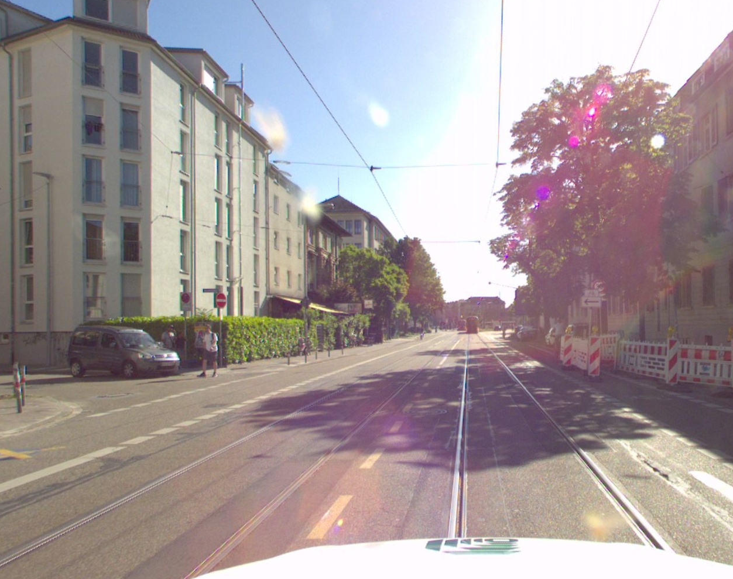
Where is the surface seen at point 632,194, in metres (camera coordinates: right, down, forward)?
(9.14, -3.25, 18.40)

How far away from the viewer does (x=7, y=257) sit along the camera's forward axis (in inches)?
1231

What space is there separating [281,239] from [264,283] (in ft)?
18.0

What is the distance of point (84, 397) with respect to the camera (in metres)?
15.8

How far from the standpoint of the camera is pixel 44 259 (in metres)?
29.7

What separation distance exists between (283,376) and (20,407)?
7114 mm

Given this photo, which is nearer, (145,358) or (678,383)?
(678,383)

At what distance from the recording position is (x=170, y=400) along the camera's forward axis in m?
13.6

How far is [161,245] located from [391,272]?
35.4 metres

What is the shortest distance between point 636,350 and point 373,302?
38.5 m

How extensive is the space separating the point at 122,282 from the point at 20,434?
20883 mm

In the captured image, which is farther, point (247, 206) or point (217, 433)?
point (247, 206)

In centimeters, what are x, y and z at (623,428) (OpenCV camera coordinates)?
(374, 199, 764)

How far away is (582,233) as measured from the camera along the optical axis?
2348cm

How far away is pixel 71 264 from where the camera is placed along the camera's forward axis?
2872cm

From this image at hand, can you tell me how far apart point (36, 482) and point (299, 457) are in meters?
2.60

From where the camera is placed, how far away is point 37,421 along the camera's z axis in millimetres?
11231

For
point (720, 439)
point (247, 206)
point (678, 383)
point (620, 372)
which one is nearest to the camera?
point (720, 439)

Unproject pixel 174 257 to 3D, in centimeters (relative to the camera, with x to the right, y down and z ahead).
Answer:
(-971, -156, 3230)

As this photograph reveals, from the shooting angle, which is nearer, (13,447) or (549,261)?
(13,447)

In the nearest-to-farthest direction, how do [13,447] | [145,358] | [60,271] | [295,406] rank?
1. [13,447]
2. [295,406]
3. [145,358]
4. [60,271]

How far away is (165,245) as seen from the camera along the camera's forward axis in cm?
3146

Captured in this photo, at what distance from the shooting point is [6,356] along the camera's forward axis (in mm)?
31238
